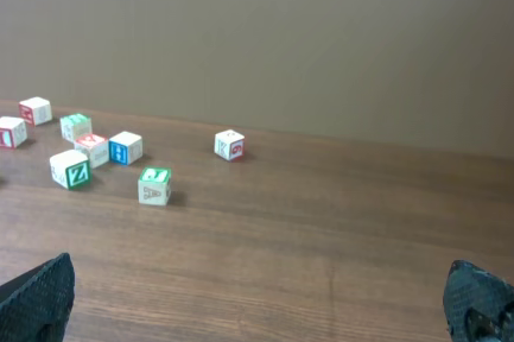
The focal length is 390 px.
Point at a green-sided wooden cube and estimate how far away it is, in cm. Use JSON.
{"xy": [153, 184], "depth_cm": 41.7}
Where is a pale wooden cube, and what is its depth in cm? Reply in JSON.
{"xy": [69, 163], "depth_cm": 43.0}
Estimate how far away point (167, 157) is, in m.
0.524
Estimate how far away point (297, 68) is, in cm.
60.3
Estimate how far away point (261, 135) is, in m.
0.621
